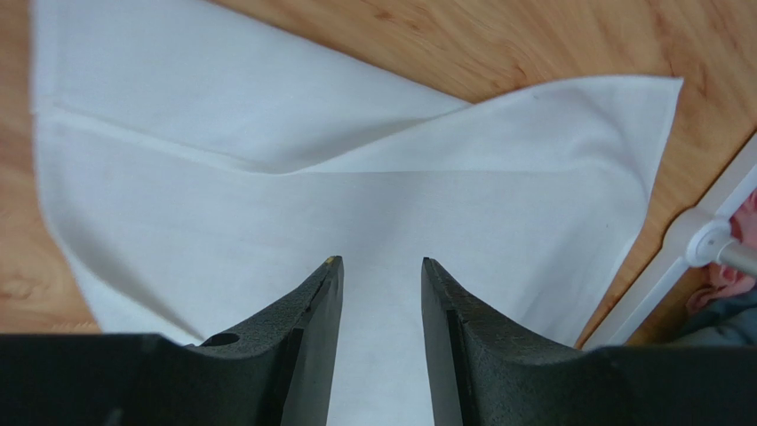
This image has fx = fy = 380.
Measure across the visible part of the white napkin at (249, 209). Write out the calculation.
True span ≈ 47.9 cm
Endpoints: (37, 175), (616, 270)
Span in the image = √((616 − 37)² + (270 − 175)²) = 587 px
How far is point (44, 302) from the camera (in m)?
0.249
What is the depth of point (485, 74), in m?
0.270
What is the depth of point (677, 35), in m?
0.300
